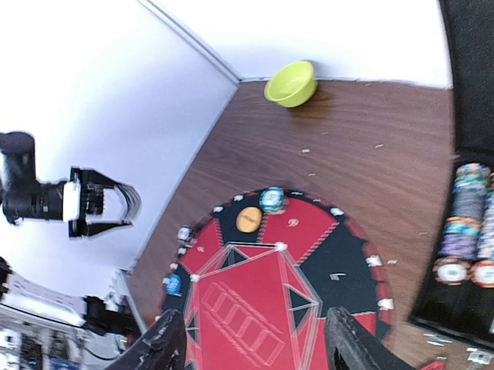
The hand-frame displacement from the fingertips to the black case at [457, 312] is 22 cm right, 12 cm down and 6 cm forward.
